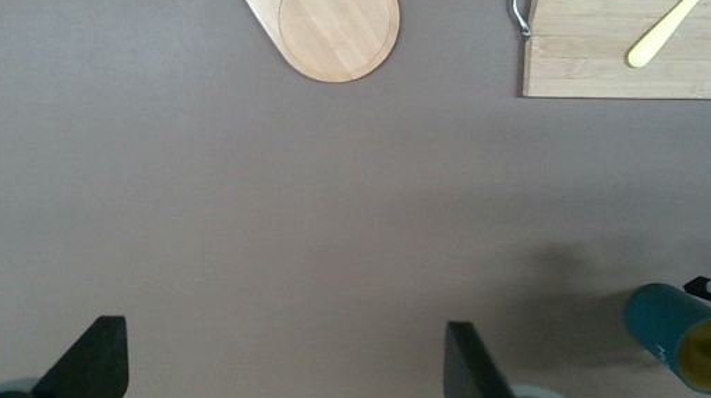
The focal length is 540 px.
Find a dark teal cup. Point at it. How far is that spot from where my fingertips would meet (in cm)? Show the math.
Where the fingertips would meet: at (286, 350), depth: about 16.4 cm
Dark teal cup: at (693, 338), depth: about 54.0 cm
Forward = object depth - fingertip depth = 54.0 - 16.4 = 37.6 cm
Right of the fingertips: about 38.6 cm
Down from the fingertips: about 13.2 cm
Straight-line distance = sqrt(forward^2 + right^2 + down^2) = sqrt(37.6^2 + 38.6^2 + 13.2^2) = 55.5 cm
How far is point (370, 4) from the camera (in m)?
0.574
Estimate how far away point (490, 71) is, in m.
0.593
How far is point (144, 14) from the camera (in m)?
0.586
